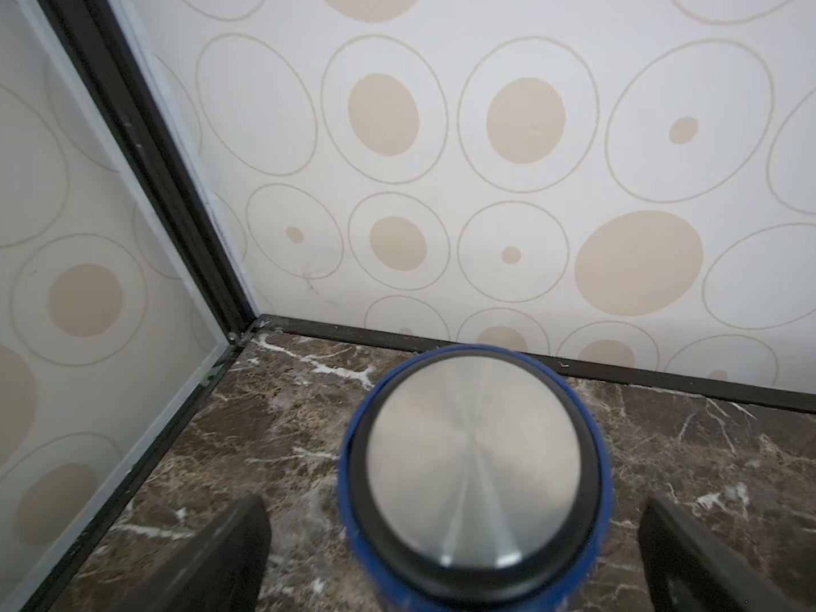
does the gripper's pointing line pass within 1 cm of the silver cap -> No.
